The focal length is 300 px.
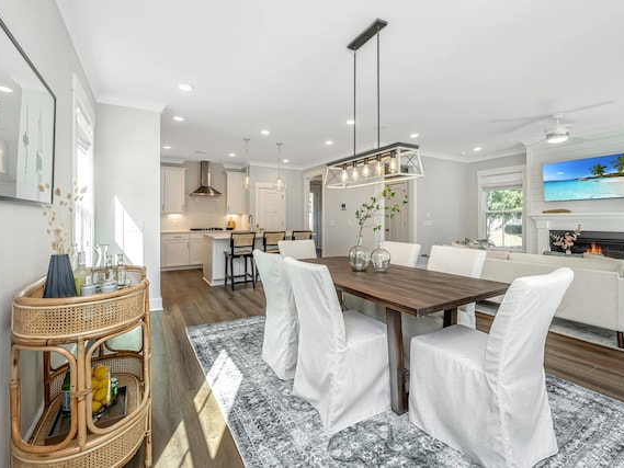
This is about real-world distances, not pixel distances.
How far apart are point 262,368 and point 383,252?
52.9 inches

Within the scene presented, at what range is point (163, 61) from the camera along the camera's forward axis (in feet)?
9.01

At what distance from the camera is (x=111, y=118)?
3.50m

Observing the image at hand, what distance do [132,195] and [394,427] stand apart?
3658 mm

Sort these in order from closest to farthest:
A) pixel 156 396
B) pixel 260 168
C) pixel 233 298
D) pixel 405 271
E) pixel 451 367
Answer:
pixel 451 367 < pixel 156 396 < pixel 405 271 < pixel 233 298 < pixel 260 168

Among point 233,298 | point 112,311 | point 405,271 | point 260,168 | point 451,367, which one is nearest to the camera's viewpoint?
point 112,311

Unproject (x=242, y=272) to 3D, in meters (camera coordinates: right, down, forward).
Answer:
(-1.32, 0.73, 5.60)

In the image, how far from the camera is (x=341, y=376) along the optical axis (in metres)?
1.67

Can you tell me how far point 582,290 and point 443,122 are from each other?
9.48 feet

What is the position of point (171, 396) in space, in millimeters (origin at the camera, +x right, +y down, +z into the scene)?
(-944, 1089, 1963)

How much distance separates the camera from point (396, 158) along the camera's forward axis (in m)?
2.60

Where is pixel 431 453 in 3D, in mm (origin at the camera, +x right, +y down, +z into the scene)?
(596, 1100, 1510)

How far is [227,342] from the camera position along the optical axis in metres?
2.82

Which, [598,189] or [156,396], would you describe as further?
[598,189]

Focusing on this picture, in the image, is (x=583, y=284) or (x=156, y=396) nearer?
(x=156, y=396)

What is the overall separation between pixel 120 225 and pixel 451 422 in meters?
3.80

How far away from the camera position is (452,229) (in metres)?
7.10

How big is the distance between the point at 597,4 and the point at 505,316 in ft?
7.93

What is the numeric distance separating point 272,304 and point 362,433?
3.45 feet

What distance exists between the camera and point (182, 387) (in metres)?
2.07

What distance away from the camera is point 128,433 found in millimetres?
1319

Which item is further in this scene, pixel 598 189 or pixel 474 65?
pixel 598 189

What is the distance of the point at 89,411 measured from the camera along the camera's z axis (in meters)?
1.17
